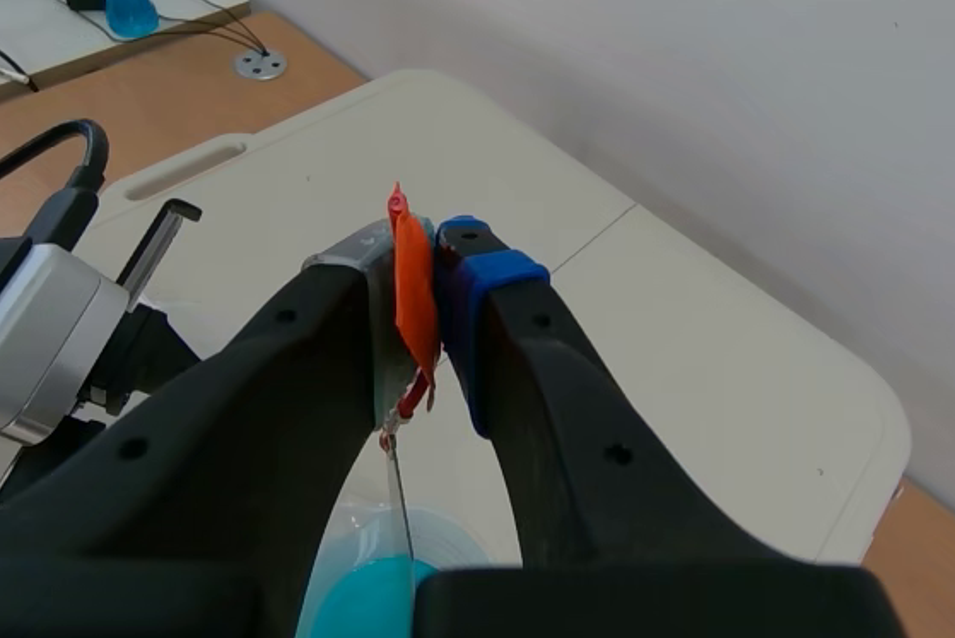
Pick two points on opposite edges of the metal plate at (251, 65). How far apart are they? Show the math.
Physical size: about 7.3 cm
Opposite edges: (234, 64), (286, 64)
Size in the image = 286 - 234 = 52 px
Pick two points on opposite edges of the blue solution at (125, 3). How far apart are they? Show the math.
Physical size: about 6.0 cm
Opposite edges: (107, 5), (151, 1)
Size in the image = sqrt((151 - 107)^2 + (5 - 1)^2) = 44 px
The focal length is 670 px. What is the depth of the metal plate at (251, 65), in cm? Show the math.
Distance from the camera = focal length * physical size / size in the image = 670 * 7.3 / 52 = 94.1 cm
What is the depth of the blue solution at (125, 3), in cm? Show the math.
Distance from the camera = focal length * physical size / size in the image = 670 * 6.0 / 44 = 91.4 cm
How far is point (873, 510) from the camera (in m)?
0.441
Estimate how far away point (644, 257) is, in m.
0.557
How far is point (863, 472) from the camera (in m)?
0.458
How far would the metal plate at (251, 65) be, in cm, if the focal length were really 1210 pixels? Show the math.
Distance from the camera = focal length * physical size / size in the image = 1210 * 7.3 / 52 = 169.9 cm
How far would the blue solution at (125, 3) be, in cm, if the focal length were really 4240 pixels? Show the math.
Distance from the camera = focal length * physical size / size in the image = 4240 * 6.0 / 44 = 578.2 cm
